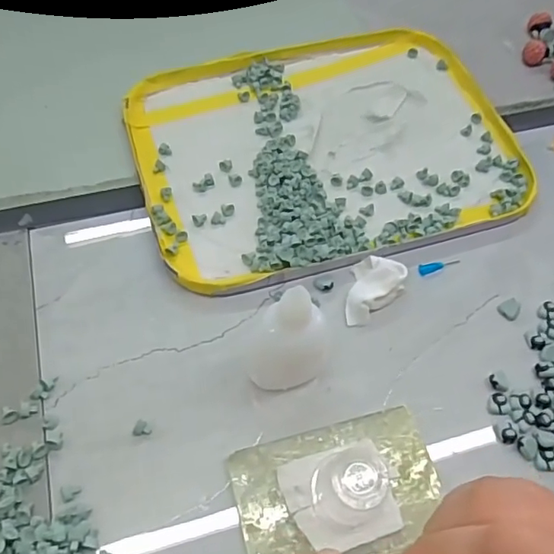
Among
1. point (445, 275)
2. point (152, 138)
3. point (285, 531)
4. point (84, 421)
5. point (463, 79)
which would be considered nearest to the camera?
point (285, 531)

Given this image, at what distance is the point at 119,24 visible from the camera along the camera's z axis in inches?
23.21

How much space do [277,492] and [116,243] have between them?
0.187 metres

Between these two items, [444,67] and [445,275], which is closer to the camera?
[445,275]

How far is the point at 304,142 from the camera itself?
0.397 metres

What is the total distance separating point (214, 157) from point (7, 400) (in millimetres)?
212

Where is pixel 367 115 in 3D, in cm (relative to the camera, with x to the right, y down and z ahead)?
(7.1, -12.6, 41.5)

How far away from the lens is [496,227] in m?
0.373

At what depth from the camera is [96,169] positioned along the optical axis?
578mm

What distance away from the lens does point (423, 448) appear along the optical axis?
0.947 feet

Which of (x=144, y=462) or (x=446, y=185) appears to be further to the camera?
(x=446, y=185)

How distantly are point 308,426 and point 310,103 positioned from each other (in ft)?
0.828

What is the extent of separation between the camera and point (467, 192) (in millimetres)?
383

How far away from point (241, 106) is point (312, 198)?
0.107 metres

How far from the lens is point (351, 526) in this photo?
266mm

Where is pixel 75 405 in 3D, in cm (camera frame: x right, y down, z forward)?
(-11.3, 7.2, 29.8)

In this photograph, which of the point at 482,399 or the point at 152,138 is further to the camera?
the point at 152,138

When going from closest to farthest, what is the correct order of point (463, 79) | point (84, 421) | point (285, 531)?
point (285, 531) → point (84, 421) → point (463, 79)

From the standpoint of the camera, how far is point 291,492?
27.2 cm

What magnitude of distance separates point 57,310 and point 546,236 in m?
0.334

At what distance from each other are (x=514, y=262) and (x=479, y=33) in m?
0.252

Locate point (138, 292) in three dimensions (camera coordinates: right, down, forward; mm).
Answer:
(-88, 10, 338)

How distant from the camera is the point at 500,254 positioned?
14.43 inches
